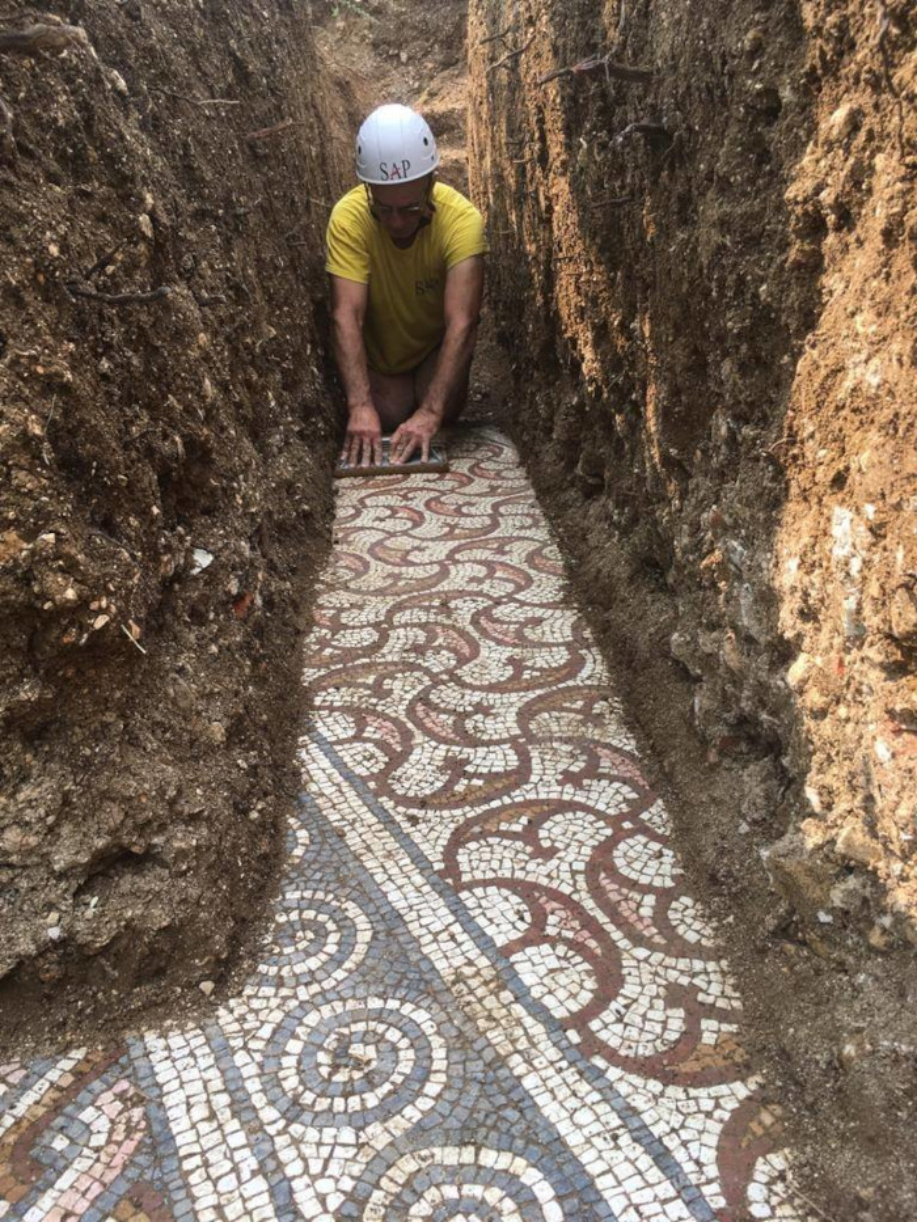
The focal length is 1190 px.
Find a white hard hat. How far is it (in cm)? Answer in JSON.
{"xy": [394, 147], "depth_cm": 332.6}
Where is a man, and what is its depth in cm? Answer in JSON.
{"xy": [404, 291], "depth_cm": 363.1}
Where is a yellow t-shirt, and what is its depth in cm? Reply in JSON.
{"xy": [402, 273], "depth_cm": 359.1}
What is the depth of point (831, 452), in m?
1.825
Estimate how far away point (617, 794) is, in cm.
221.6
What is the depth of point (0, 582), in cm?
185.4
